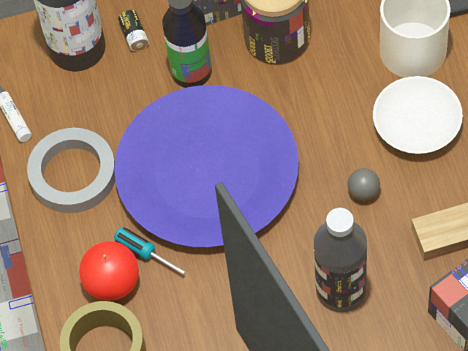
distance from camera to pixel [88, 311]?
Relative to the camera, pixel [88, 311] sits at a depth of 6.9 feet.
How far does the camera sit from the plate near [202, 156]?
The distance between the camera and the plate near [202, 156] comes out to 7.3 feet.
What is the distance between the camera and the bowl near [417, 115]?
In camera coordinates, the bowl near [417, 115] has a depth of 7.4 feet.
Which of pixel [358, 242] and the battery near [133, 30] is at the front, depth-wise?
Of pixel [358, 242] and the battery near [133, 30], nearest the camera position is pixel [358, 242].
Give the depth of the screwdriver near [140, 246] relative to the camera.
Measured from the camera, the screwdriver near [140, 246] is 7.1 feet away.
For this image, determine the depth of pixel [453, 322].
The estimated depth of pixel [453, 322] from the camera is 6.7 feet.
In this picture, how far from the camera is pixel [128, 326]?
Relative to the camera, pixel [128, 326] sits at a depth of 6.9 feet.
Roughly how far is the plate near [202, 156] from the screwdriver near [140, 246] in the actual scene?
Measured point to point, the plate near [202, 156] and the screwdriver near [140, 246] are 0.5 feet apart.
